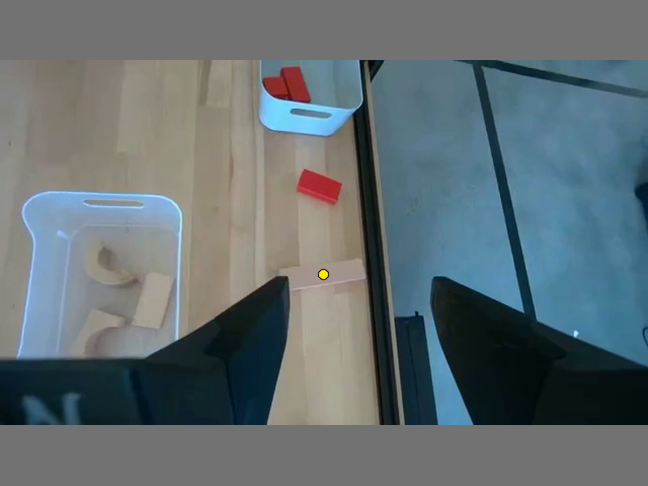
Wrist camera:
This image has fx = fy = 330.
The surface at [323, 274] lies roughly 0.352 meters from the fingertips.
